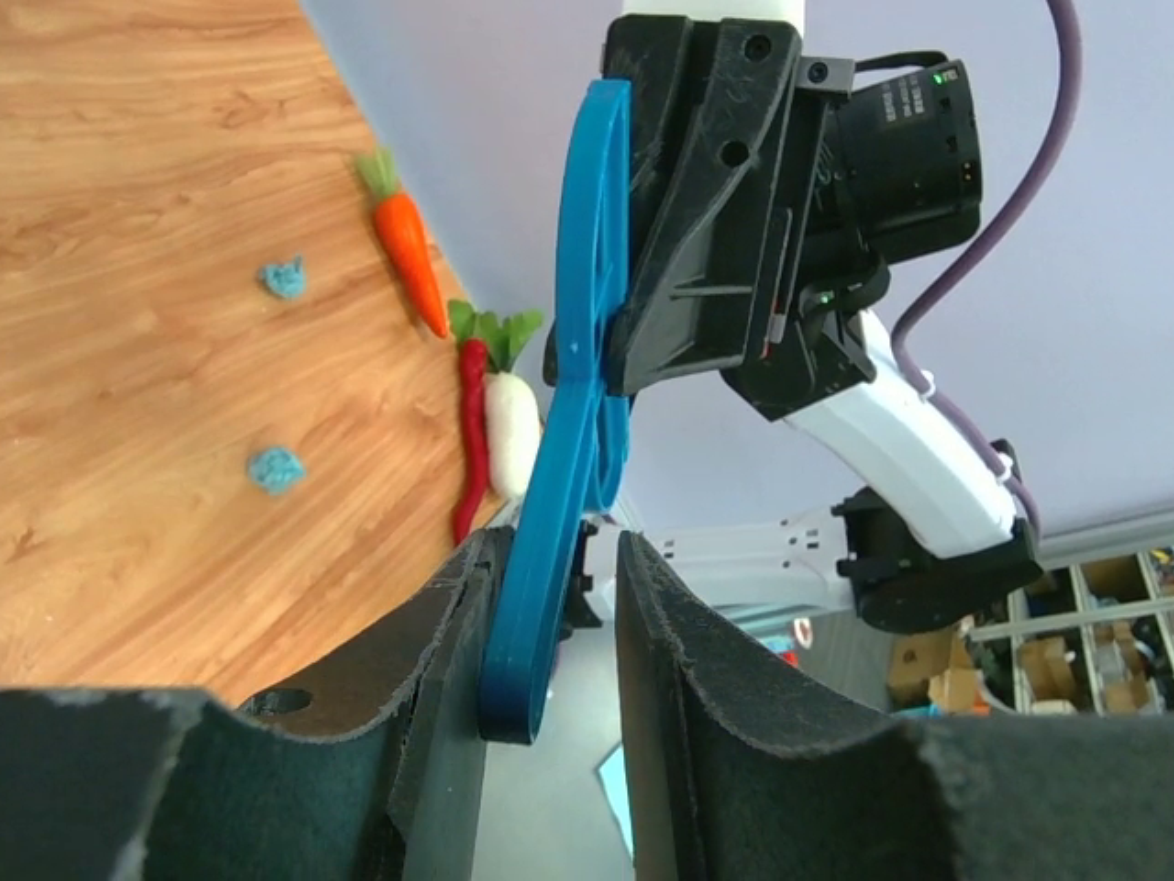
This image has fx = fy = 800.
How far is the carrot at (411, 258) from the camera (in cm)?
79.2
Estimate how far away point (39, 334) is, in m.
0.496
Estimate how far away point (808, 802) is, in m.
0.044
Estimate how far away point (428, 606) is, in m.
0.102
